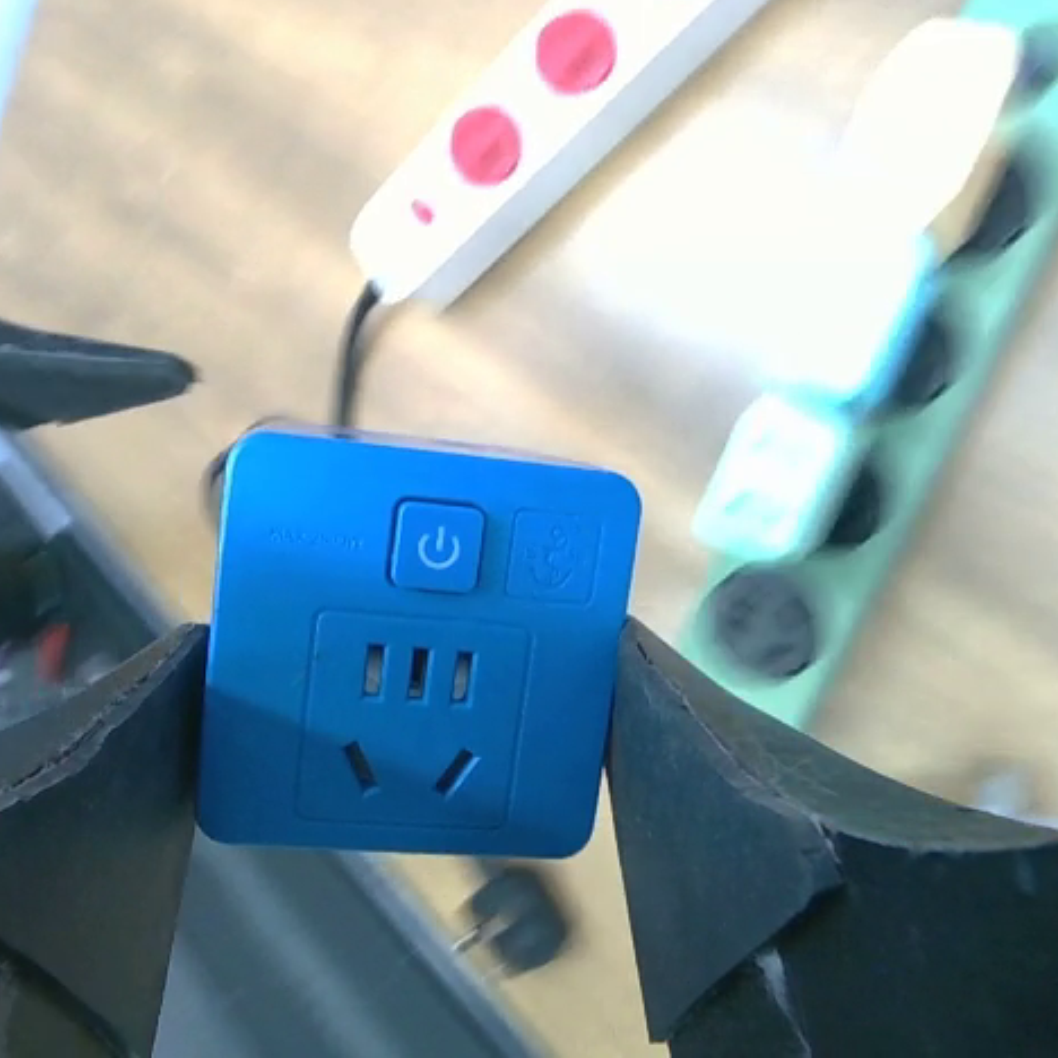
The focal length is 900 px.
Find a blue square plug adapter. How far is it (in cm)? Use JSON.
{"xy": [419, 616], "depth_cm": 12.6}
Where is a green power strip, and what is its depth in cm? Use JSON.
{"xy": [805, 606], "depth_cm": 27.0}
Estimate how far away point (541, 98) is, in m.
0.322
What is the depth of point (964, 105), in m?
0.205
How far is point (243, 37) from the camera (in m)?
0.453
